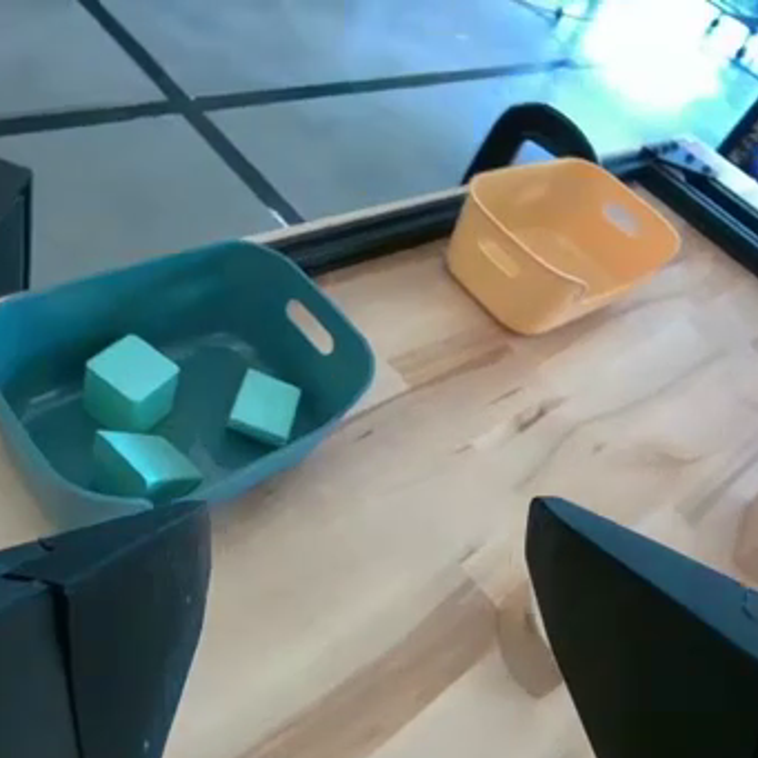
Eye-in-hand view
TCP approach offset of the teal tray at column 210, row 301 ... 0.262 metres
sideways move to the teal tray ... left: 0.058 metres
